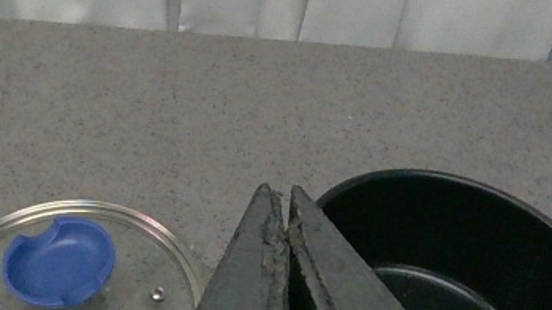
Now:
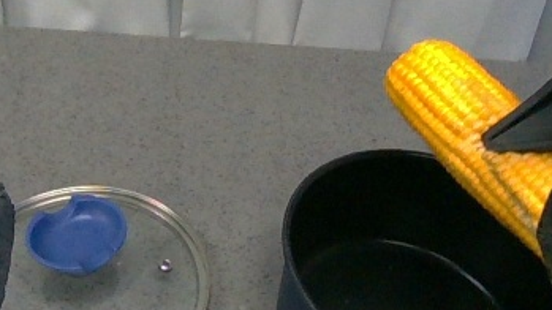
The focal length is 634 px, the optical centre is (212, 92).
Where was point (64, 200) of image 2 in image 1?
[48, 216]
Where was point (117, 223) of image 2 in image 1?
[105, 249]
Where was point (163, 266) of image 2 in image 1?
[156, 295]
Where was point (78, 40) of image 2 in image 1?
[69, 33]
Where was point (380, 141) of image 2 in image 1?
[392, 149]
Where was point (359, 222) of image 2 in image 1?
[372, 246]
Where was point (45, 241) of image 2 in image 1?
[23, 270]
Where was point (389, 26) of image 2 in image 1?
[402, 21]
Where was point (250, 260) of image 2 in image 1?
hidden
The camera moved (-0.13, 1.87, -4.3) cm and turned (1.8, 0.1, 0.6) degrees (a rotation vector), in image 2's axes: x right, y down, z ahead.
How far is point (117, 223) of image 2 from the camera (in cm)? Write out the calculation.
Match in image 1: (105, 249)
Lens distortion: small
Without the rotation = (105, 249) rotated by (-1.8, -0.1, -0.6) degrees = (105, 271)
Shift in y = 271 - 223 = 48 px
Pixels from centre = 271 - 92 = 179 px
Depth = (focal length * move down - pixels from centre * move ahead) / shift = (634 * 1.87 - 179 * (-4.3)) / 48 = (1185.58 - (-769.7)) / 48 = 1955.28 / 48 = 40.7 cm
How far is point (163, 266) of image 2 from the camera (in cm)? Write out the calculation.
Match in image 1: (156, 295)
Lens distortion: small
Without the rotation = (156, 295) rotated by (-1.8, -0.1, -0.6) degrees = (157, 318)
Shift in y = 318 - 266 = 52 px
Pixels from centre = 318 - 92 = 226 px
Depth = (focal length * move down - pixels from centre * move ahead) / shift = (634 * 1.87 - 226 * (-4.3)) / 52 = (1185.58 - (-971.8)) / 52 = 2157.38 / 52 = 41.5 cm
